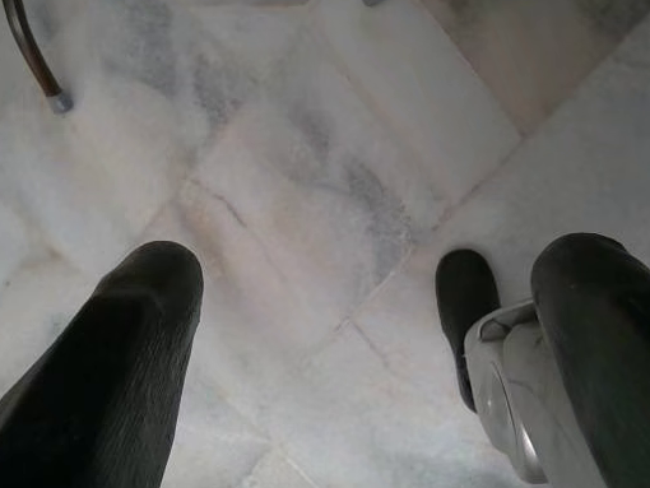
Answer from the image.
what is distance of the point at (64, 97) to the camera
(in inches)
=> about 26.3 inches
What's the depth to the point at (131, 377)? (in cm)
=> about 6.9 centimeters
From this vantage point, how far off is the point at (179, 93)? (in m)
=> about 0.653 meters
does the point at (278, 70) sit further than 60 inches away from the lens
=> no
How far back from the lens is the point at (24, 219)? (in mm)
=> about 700 millimeters
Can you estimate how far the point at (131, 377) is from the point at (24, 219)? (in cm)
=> about 73.5 centimeters
